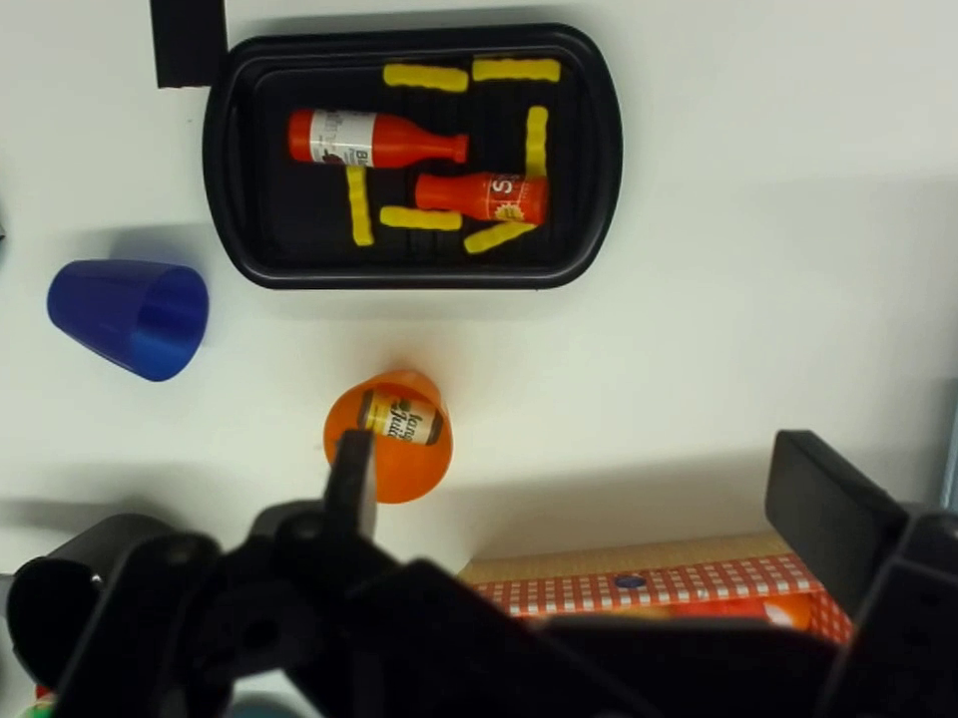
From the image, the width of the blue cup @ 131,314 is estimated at 6.8 cm.
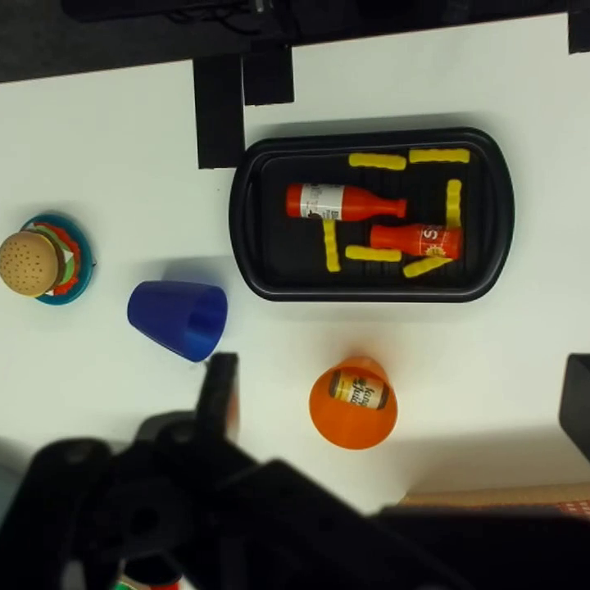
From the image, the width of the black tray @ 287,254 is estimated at 15.3 cm.
